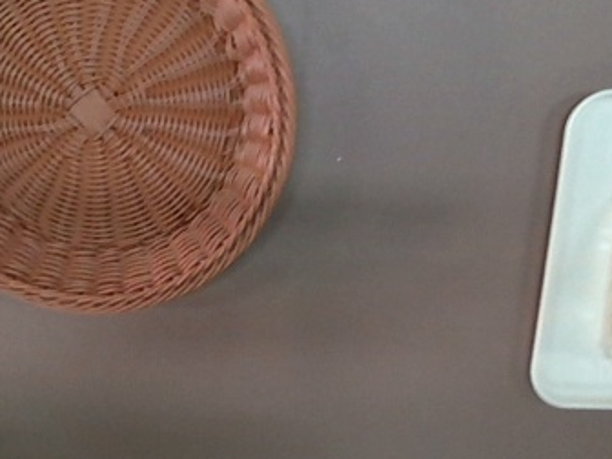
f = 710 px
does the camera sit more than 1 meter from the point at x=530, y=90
No
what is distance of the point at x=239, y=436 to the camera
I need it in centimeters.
Around 60.7 centimeters
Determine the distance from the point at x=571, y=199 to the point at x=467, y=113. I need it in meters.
Around 0.111 meters
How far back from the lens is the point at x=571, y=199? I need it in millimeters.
Around 581 millimeters
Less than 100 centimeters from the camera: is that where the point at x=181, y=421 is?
Yes
